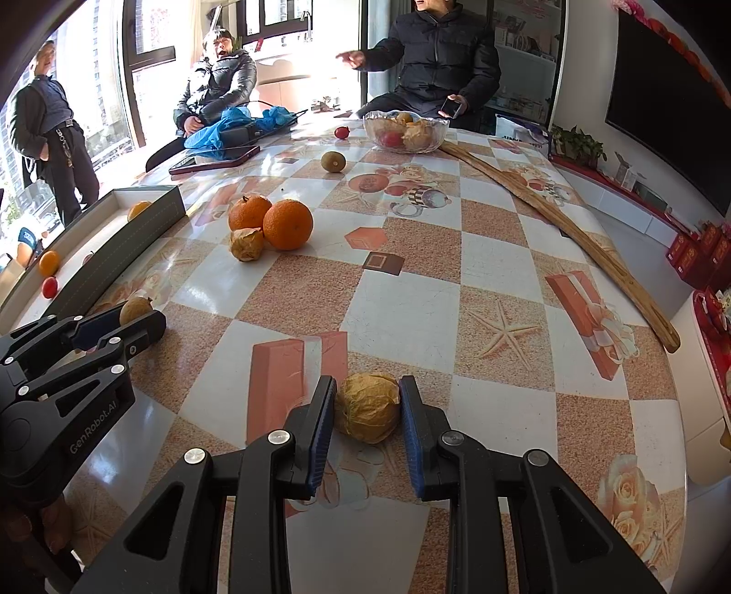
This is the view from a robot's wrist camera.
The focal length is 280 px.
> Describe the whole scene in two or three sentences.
A robot's black grippers reach over a table with a checkered, starfish-patterned cover, where oranges and other small fruits are scattered near a tray, a clear bowl and a long wooden stick. Three people in dark clothing are in the background of a bright room with large windows. A dark screen hangs on the wall at the right.
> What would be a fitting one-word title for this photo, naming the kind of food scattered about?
Fruit
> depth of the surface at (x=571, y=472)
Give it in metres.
0.095 metres
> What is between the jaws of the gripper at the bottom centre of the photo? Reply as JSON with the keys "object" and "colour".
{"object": "round fruit with a papery husk", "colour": "tan"}
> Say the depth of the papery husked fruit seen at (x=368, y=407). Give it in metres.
0.102 metres
